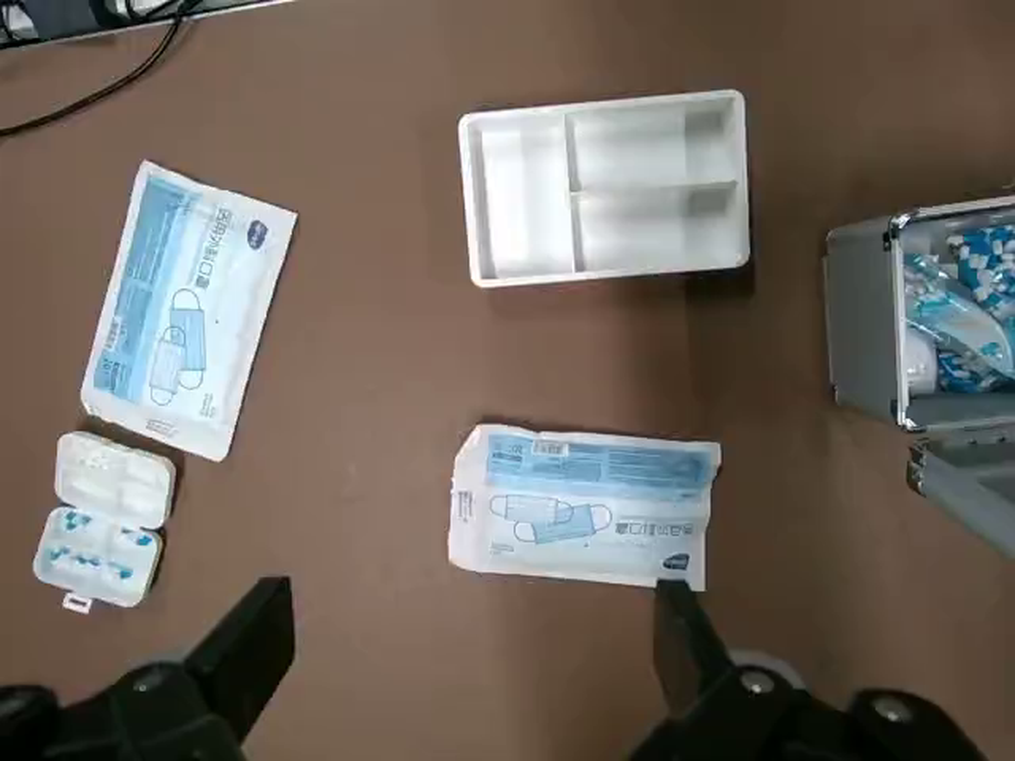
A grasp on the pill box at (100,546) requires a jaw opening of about 11.1 centimeters.
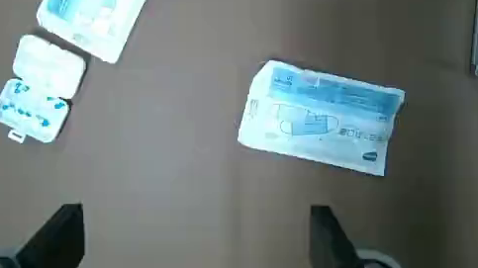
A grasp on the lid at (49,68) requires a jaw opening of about 11.4 centimeters.
